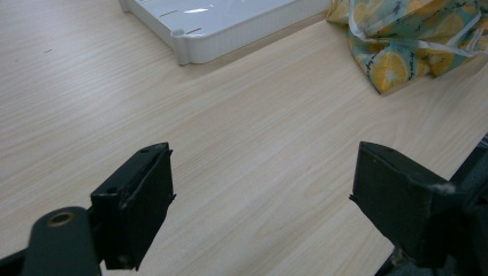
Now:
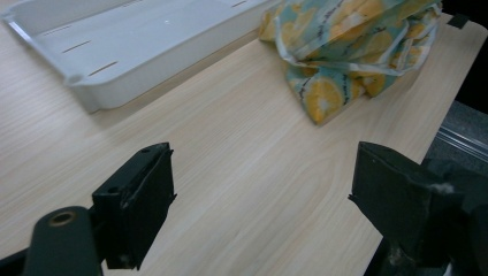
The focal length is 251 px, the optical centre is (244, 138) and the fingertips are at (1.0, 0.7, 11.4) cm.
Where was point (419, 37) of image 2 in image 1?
out of view
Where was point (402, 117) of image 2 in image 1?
[466, 97]
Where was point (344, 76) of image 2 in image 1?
[411, 54]
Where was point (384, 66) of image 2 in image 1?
[454, 47]
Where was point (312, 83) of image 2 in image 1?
[381, 56]
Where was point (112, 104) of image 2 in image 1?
[201, 59]
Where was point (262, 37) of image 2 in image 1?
[331, 18]
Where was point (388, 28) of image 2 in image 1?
[463, 9]
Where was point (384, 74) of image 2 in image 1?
[454, 53]
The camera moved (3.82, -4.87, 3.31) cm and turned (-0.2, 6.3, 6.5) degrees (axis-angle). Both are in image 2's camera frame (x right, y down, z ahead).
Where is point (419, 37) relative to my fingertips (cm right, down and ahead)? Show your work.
In image 1: out of view, so can't triangulate
Estimated depth ≈ 26.0 cm
Right of the camera ≈ 18.4 cm
Down from the camera ≈ -10.6 cm
Offset = (right, down, depth) - fingertips = (18.4, -10.6, 26.0) - (1.0, 0.7, 11.4) = (17.4, -11.3, 14.6) cm
Is that point where the fingertips would close? no
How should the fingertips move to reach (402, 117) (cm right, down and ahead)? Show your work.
In image 1: (466, 97)
Lens distortion: small
Without the rotation = (466, 97) rotated by (0.2, -6.3, -6.5) degrees = (416, 78)
Parallax in y = 78 - 117 = -39 px
Pixels from centre = 78 - 138 = -60 px
Depth = (focal length * move down - pixels from centre * move ahead) / parallax = (251 * (-4.87) - (-60) * 3.31) / (-39) = (-1222.37 - (-198.6)) / (-39) = -1023.77 / (-39) = 26.3 cm
Right of the camera ≈ 16.8 cm
Down from the camera ≈ -2.2 cm
Offset = (right, down, depth) - fingertips = (16.8, -2.2, 26.3) - (1.0, 0.7, 11.4) = (15.8, -2.9, 14.9) cm
Is that point where the fingertips would close? no
